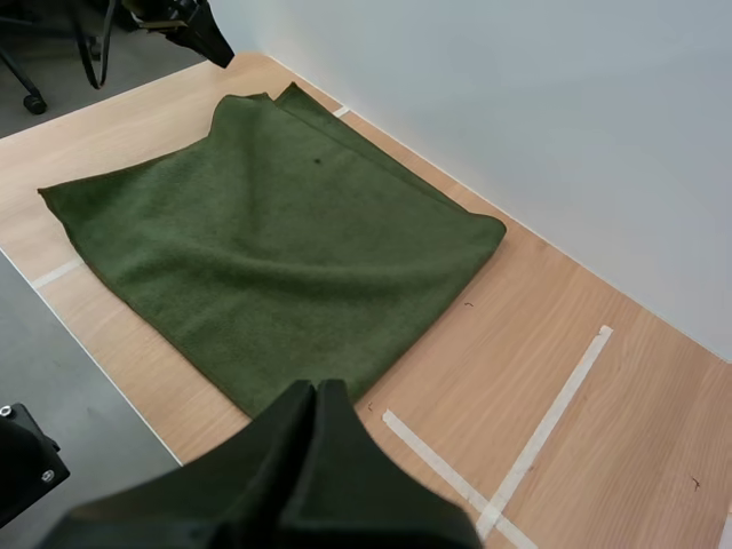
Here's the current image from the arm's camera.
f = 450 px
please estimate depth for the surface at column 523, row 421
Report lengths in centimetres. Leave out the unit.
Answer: 40.8
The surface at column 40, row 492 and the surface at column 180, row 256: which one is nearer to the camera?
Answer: surface at column 40, row 492
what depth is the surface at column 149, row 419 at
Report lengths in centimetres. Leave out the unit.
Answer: 36.7
